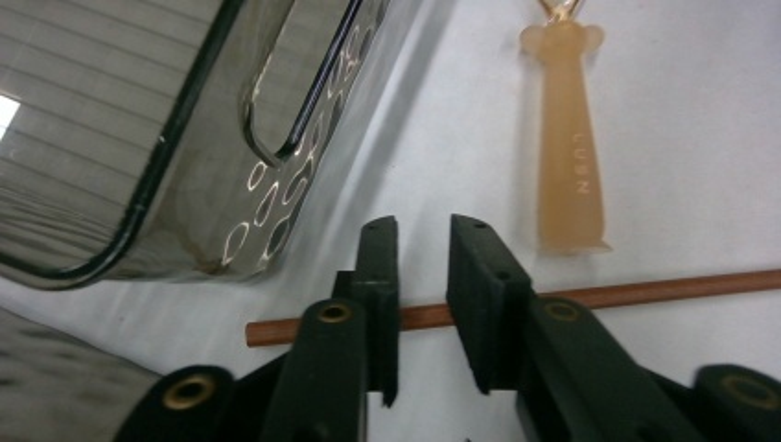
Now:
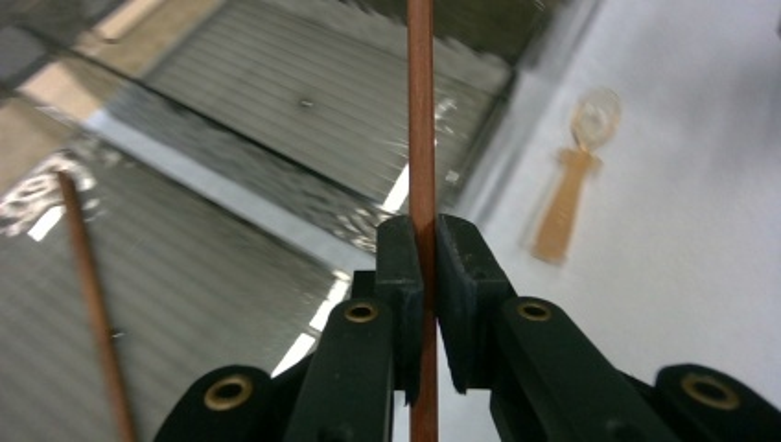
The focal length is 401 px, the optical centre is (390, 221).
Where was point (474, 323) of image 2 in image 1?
on the gripper
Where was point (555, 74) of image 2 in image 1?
out of view
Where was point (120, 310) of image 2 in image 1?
out of view
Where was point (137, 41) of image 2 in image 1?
out of view
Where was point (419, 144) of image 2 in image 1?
moved
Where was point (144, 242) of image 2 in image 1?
out of view
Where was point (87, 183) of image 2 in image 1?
out of view
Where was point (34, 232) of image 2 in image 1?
out of view
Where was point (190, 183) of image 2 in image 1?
out of view
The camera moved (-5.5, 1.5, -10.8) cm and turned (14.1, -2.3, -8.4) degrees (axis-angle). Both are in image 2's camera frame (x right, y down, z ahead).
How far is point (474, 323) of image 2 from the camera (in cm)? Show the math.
Match in image 1: it moves with the camera, so can't triangulate
Depth: about 7.3 cm
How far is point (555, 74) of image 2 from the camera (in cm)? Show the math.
Match in image 1: out of view, so can't triangulate
Depth: about 29.8 cm
